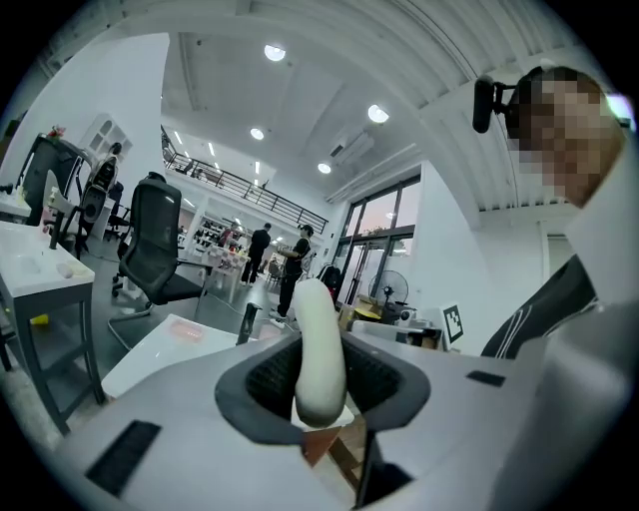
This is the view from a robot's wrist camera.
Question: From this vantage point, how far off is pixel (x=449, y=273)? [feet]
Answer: It's roughly 6.9 ft from the lens.

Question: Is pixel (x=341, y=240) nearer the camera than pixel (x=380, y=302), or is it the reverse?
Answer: Closer: pixel (x=380, y=302)

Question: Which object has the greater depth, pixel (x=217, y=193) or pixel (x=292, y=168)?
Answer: Pixel (x=292, y=168) is more distant.

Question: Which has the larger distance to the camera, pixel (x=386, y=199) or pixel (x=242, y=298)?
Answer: Pixel (x=386, y=199) sits farther back.

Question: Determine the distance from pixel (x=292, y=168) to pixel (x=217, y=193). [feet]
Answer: I get 11.3 ft.

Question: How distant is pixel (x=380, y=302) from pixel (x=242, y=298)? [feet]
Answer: About 9.5 ft, straight-line.

